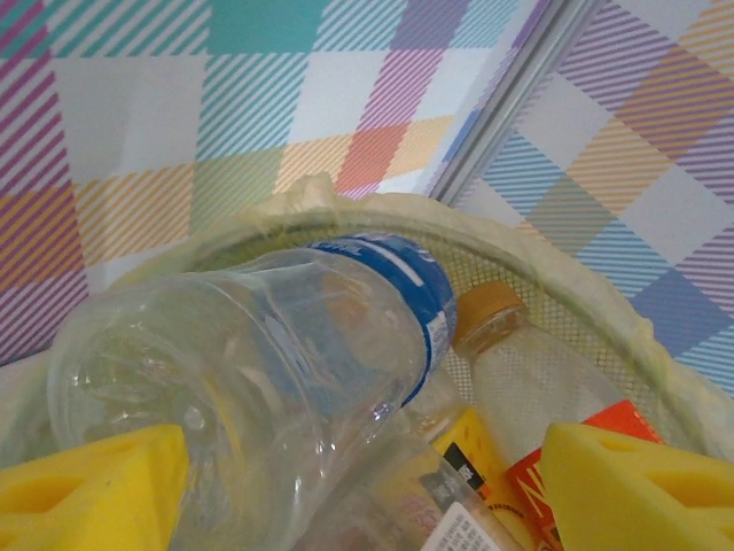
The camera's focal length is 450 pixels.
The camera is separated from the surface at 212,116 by 33 centimeters.
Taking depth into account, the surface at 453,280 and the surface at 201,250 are 13 centimeters apart.
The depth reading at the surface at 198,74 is 29 centimeters.
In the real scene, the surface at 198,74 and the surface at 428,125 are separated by 32 centimeters, point to point.
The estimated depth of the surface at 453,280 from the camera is 23 centimeters.
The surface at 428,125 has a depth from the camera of 55 centimeters.
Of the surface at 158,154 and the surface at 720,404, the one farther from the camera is the surface at 158,154.
